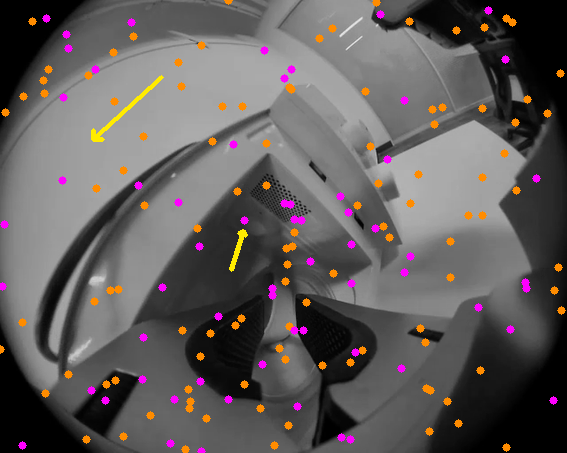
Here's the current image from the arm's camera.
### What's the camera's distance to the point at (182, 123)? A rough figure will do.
35 cm

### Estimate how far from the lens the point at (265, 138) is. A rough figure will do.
11 cm

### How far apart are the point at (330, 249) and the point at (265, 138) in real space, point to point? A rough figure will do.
14 cm

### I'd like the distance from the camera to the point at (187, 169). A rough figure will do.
7 cm

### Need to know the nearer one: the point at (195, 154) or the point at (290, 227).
The point at (195, 154)

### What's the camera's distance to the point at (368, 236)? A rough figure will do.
15 cm

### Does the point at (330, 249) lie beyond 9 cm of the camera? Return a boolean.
True

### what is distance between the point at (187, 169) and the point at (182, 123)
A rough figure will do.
54 cm

